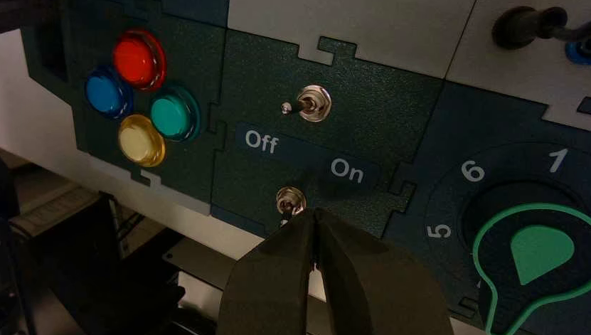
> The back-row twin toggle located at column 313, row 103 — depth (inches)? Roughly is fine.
5 in
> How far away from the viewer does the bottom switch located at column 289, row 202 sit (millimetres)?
161 mm
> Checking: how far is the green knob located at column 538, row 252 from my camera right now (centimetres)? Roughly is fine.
11 cm
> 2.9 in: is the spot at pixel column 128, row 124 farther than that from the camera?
yes
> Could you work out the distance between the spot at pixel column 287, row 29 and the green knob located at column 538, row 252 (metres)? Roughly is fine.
0.13 m
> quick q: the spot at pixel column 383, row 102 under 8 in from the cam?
yes
